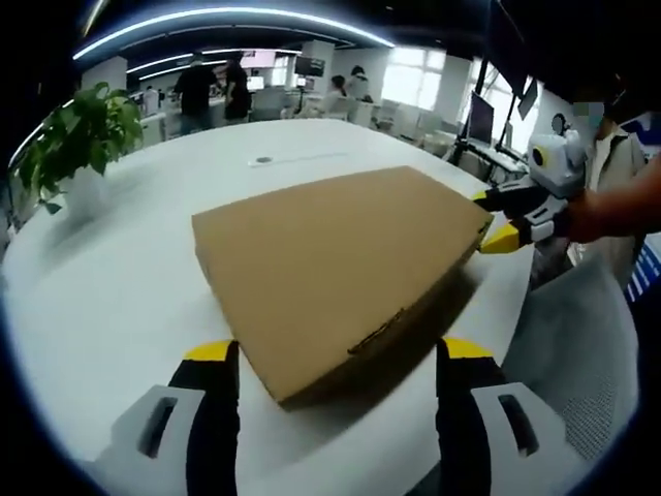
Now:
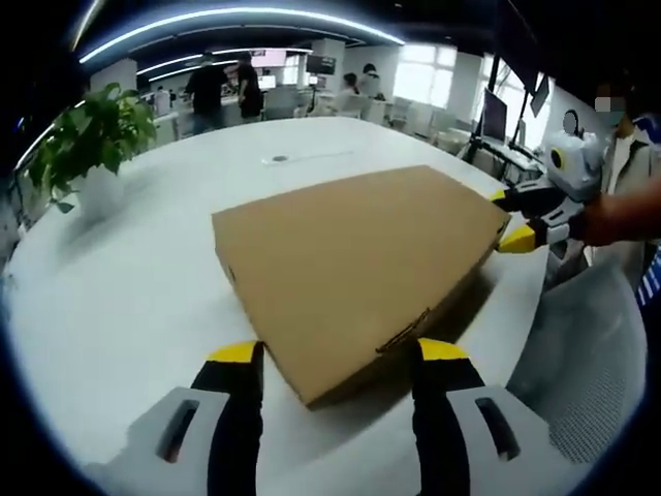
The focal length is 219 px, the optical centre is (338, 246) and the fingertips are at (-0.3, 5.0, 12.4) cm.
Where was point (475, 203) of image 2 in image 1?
[455, 202]
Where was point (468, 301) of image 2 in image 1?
[447, 300]
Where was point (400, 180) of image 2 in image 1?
[379, 181]
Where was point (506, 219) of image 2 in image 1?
[488, 219]
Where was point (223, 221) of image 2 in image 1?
[203, 222]
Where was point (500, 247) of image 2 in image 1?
[482, 247]
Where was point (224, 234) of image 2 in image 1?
[204, 235]
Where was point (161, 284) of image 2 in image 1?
[144, 284]
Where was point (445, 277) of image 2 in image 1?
[422, 277]
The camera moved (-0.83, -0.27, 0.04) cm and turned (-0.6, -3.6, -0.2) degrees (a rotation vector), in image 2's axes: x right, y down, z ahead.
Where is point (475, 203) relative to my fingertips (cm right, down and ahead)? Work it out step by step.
Same point in image 1: (455, 202)
Lens distortion: too large to triangulate
Depth ≈ 22.1 cm
Right of the camera ≈ 16.4 cm
Down from the camera ≈ -5.2 cm
From the fingertips = (right, down, depth) - fingertips = (16.4, -5.2, 22.1) - (-0.3, 5.0, 12.4) = (16.7, -10.2, 9.7) cm
Between the fingers? no
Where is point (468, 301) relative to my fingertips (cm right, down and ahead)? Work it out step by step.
Same point in image 1: (447, 300)
Lens distortion: too large to triangulate
Depth ≈ 23.1 cm
Right of the camera ≈ 16.1 cm
Down from the camera ≈ 6.8 cm
From the fingertips = (right, down, depth) - fingertips = (16.1, 6.8, 23.1) - (-0.3, 5.0, 12.4) = (16.4, 1.8, 10.7) cm
Between the fingers? no
